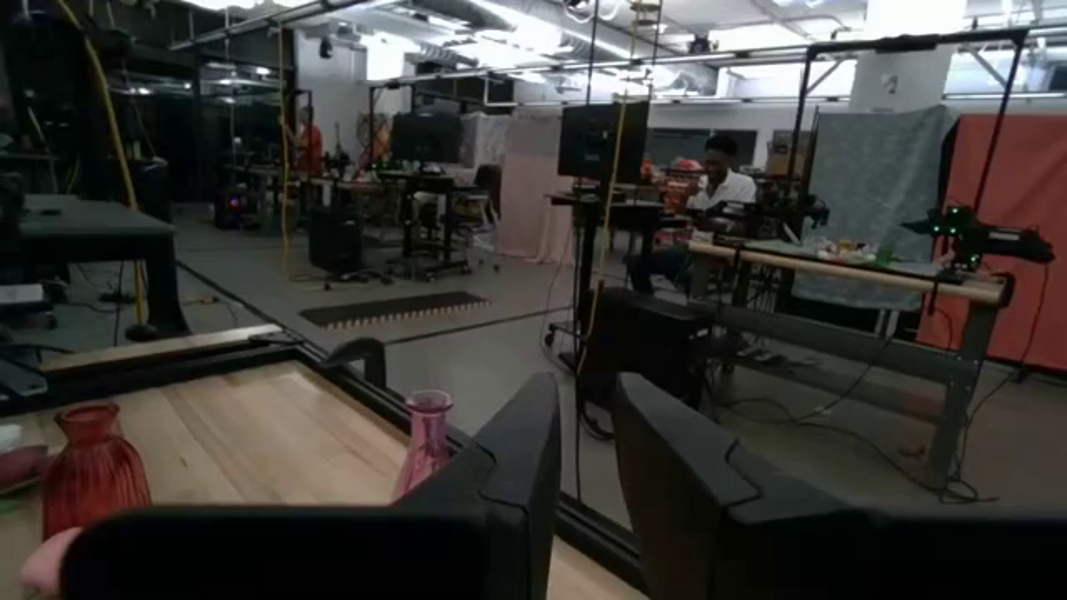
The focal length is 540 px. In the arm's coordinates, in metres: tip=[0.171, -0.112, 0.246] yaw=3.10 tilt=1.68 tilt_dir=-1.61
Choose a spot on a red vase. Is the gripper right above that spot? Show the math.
Red vase: pixel (85, 467)
Where the gripper would land: below the picture
Error right in the picture ≈ -0.322 m
Error up in the picture ≈ 0.244 m
Picture right, in the arm's axes = (cos(yaw), sin(yaw)) = (cos(3.10), sin(3.10)) = (-0.999, 0.042)
Picture up, in the arm's axes = (-sin(yaw), cos(yaw)) = (-0.042, -0.999)
Move = error right × picture right + error up × picture up = -0.322 × (-0.999, 0.042) + 0.244 × (-0.042, -0.999) = (0.311, -0.257) m
Goal = tip + move = (0.171, -0.112) + (0.311, -0.257) = (0.482, -0.369) m
Distance to move = √(0.311² + (-0.257)²) = 0.403 m
Lined up (within 0.02 m)? 0.403 ≥ 0.02, so no
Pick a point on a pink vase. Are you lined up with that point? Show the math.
Pink vase: pixel (424, 442)
Where the gripper would land: below the picture
Error right in the picture ≈ -0.080 m
Error up in the picture ≈ 0.246 m
Picture right, in the arm's axes = (cos(yaw), sin(yaw)) = (cos(3.10), sin(3.10)) = (-0.999, 0.042)
Picture up, in the arm's axes = (-sin(yaw), cos(yaw)) = (-0.042, -0.999)
Move = error right × picture right + error up × picture up = -0.080 × (-0.999, 0.042) + 0.246 × (-0.042, -0.999) = (0.070, -0.249) m
Goal = tip + move = (0.171, -0.112) + (0.070, -0.249) = (0.241, -0.361) m
Distance to move = √(0.070² + (-0.249)²) = 0.259 m
Lined up (within 0.02 m)? 0.259 ≥ 0.02, so no
